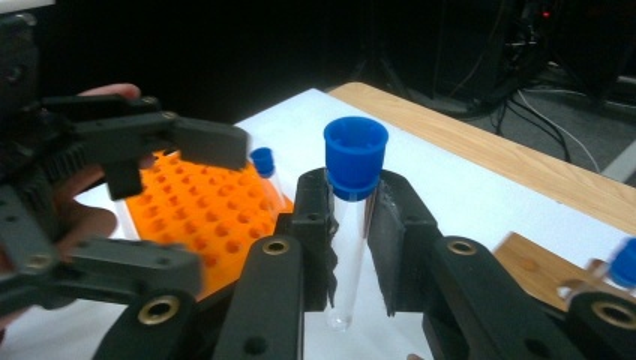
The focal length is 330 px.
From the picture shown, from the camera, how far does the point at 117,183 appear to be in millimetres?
174

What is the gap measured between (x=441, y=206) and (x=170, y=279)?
297 millimetres

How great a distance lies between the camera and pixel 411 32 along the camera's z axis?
54.71 inches

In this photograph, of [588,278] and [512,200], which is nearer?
[588,278]

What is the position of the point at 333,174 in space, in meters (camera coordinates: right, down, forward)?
(0.004, -0.001, 0.073)

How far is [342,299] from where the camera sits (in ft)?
0.374

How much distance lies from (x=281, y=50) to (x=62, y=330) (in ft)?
3.891

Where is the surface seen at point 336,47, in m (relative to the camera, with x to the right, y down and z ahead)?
(0.089, -0.607, 1.496)

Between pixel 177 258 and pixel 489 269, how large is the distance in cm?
8.1

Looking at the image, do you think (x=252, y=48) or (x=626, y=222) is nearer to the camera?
(x=626, y=222)

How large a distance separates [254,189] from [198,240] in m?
0.070

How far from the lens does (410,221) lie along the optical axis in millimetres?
72

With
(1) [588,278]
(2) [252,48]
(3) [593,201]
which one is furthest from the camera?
(2) [252,48]

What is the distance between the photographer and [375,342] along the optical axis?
241mm

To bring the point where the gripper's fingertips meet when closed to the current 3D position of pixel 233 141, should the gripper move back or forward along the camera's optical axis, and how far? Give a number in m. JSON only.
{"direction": "forward", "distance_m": 0.067}

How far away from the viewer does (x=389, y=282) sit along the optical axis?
3.16 inches

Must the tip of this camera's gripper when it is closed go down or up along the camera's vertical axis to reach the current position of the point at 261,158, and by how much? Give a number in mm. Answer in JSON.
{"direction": "up", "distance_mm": 22}

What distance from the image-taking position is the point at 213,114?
1122 mm

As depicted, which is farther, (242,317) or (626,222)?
(626,222)

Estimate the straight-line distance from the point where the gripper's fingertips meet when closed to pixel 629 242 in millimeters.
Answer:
131

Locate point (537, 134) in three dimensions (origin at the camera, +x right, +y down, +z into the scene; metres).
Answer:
(0.968, -0.198, 1.423)

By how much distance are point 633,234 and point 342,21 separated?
136.7 centimetres

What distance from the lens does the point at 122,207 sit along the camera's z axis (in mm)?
387

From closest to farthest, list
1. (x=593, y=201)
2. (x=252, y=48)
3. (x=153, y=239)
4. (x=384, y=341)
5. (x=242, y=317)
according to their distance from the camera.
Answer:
(x=242, y=317), (x=384, y=341), (x=153, y=239), (x=593, y=201), (x=252, y=48)

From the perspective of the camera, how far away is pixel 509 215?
0.316m

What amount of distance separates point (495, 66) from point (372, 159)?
5.176 ft

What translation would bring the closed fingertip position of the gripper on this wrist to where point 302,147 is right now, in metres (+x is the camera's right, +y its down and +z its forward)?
(-0.029, -0.049, 0.329)
